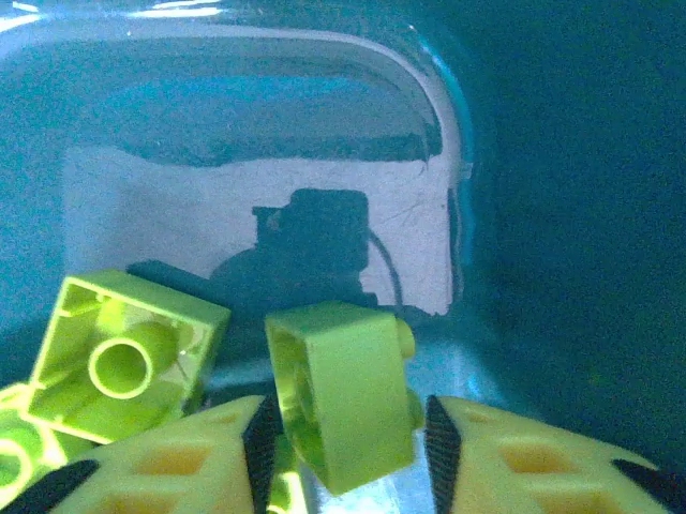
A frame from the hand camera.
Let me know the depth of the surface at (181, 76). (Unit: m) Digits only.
0.105

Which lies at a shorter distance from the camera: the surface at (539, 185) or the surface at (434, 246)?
surface at (539, 185)

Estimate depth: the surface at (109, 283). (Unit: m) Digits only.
0.094

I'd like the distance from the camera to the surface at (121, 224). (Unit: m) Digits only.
0.108

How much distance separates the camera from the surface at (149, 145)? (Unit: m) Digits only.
0.106

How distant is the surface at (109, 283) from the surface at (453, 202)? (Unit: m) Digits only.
0.087

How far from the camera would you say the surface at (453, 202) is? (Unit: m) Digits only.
0.112

